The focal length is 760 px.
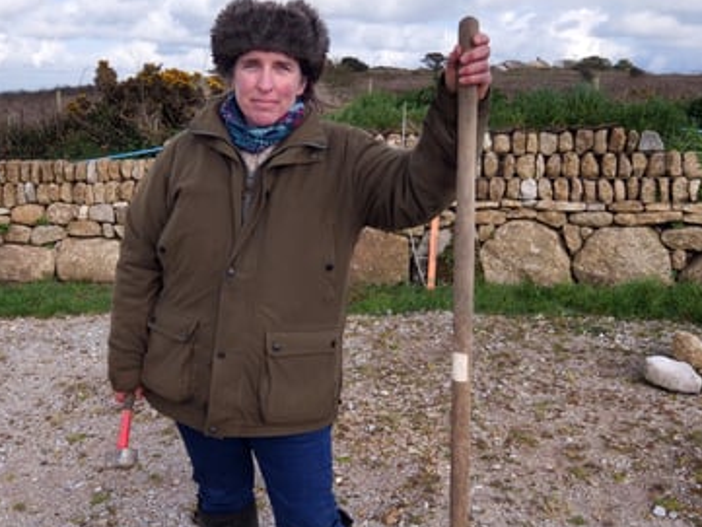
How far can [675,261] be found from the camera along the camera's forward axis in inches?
313

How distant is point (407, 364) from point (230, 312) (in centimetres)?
365

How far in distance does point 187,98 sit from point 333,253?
8993 millimetres

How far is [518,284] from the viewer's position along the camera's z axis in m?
7.96

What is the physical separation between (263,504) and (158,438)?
3.45 ft

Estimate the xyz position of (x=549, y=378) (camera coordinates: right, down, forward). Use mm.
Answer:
(1395, 814, 5423)

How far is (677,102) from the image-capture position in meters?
9.18

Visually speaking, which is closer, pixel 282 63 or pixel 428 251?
pixel 282 63

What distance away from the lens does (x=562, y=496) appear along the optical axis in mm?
3870

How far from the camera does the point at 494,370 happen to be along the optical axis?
5.58 m

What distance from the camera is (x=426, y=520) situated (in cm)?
366

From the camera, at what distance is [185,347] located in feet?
7.49

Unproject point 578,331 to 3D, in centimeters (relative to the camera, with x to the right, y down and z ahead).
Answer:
(190, 58, 645)

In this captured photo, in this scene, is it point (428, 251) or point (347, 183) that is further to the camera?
point (428, 251)

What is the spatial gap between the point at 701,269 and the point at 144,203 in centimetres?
679

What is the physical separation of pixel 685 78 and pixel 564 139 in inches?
422

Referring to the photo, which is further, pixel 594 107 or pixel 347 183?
pixel 594 107

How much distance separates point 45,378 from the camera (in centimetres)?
571

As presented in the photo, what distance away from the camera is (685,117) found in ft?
28.1

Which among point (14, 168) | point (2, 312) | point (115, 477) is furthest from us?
point (14, 168)

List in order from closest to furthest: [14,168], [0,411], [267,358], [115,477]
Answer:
[267,358] → [115,477] → [0,411] → [14,168]

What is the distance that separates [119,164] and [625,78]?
13.3 m

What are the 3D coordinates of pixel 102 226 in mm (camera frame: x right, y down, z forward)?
(-3088, -454, 9327)
